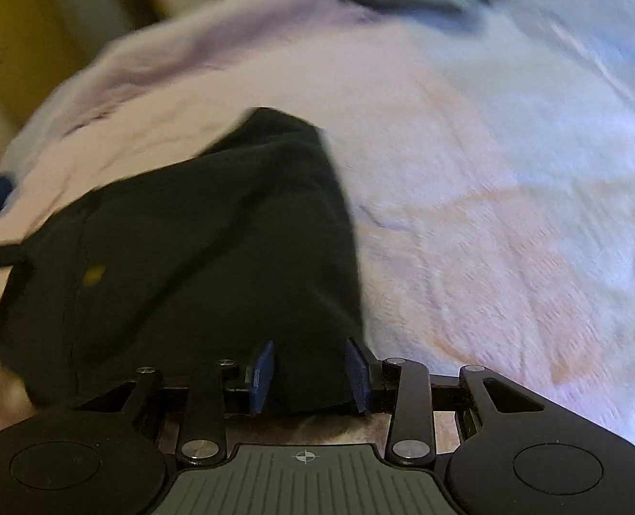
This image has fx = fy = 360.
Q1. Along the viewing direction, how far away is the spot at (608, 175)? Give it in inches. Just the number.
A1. 8.8

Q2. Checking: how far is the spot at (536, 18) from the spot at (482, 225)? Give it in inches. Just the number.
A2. 21.3

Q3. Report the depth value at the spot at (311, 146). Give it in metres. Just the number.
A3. 0.230

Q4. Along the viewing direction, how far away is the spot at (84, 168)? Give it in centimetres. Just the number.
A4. 54.9

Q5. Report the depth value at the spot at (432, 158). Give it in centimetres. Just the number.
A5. 29.2

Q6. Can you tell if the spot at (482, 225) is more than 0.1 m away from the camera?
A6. Yes.

